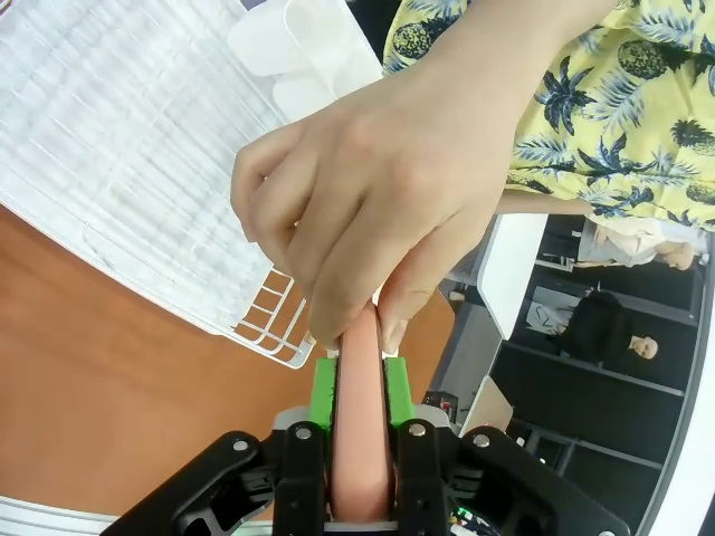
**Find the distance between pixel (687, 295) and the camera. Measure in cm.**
371.6 cm

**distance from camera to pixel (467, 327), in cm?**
365.7 cm

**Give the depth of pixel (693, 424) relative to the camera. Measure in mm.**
2865 mm

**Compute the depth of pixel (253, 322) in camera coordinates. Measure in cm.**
52.1 cm

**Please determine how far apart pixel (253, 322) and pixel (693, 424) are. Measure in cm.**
449.0 cm

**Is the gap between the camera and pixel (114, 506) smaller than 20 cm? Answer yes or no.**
no

